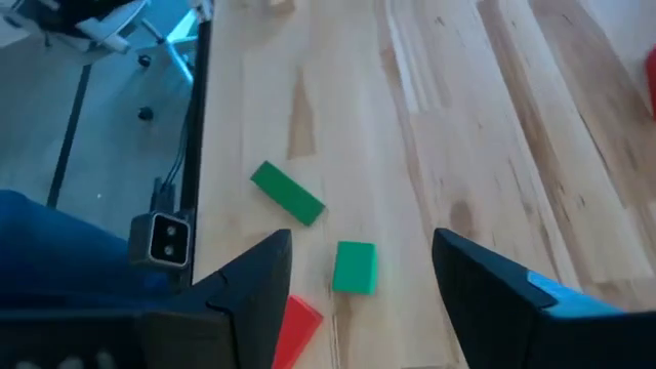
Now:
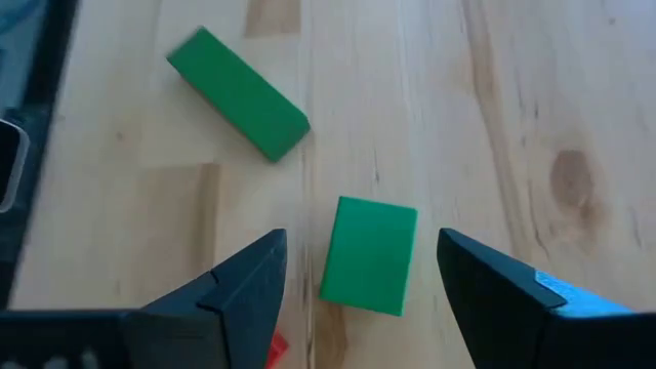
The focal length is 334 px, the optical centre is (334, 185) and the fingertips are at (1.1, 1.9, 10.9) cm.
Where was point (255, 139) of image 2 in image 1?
[298, 216]
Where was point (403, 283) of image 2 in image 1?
[369, 279]
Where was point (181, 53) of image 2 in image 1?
[257, 175]
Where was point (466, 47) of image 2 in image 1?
[404, 150]
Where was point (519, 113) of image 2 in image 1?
[432, 184]
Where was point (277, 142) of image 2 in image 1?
[308, 216]
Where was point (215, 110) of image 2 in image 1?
[277, 203]
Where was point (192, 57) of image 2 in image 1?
[262, 177]
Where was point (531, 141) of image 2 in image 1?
[439, 199]
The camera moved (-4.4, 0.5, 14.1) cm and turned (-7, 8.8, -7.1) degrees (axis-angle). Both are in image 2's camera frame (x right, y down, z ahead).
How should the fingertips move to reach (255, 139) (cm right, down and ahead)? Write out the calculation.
In image 1: (298, 216)
Lens distortion: small
With the camera's turn undone = (298, 216) rotated by (7, -8.8, 7.1) degrees = (244, 167)
Disparity in y = 167 − 139 = 28 px
Pixels from centre = 167 − 185 = -18 px
Depth = (focal length × move down − pixels from centre × move ahead) ÷ disparity = (334 × 0.5 − (-18) × 14.1) ÷ 28 = (167 − (-253.8)) ÷ 28 = 420.8 ÷ 28 = 15.0 cm
Right of the camera = (x − centre x) × depth ÷ focal length = (255 − 334) × 15.0 ÷ 334 = -3.5 cm
Down from the camera = (y − centre y) × depth ÷ focal length = (139 − 185) × 15.0 ÷ 334 = -2.1 cm
From the fingertips = (right, down, depth) − fingertips = (-3.5, -2.1, 15.0) − (1.1, 1.9, 10.9) = (-4.6, -4.0, 4.1) cm
Would the fingertips close on that exact spot? no
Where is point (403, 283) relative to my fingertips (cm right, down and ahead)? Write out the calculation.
In image 1: (369, 279)
Lens distortion: small
With the camera's turn undone = (369, 279) rotated by (7, -8.8, 7.1) degrees = (308, 236)
Disparity in x = 308 − 403 = -95 px
Pixels from centre = 308 − 334 = -26 px
Depth = (focal length × move right − pixels from centre × move ahead) ÷ disparity = (334 × (-4.4) − (-26) × 14.1) ÷ (-95) = (-1469.6 − (-366.6)) ÷ (-95) = -1103 ÷ (-95) = 11.6 cm
Right of the camera = (x − centre x) × depth ÷ focal length = (403 − 334) × 11.6 ÷ 334 = 2.4 cm
Down from the camera = (y − centre y) × depth ÷ focal length = (283 − 185) × 11.6 ÷ 334 = 3.4 cm
From the fingertips = (right, down, depth) − fingertips = (2.4, 3.4, 11.6) − (1.1, 1.9, 10.9) = (1.3, 1.5, 0.7) cm
Would the fingertips close on that exact spot? maybe
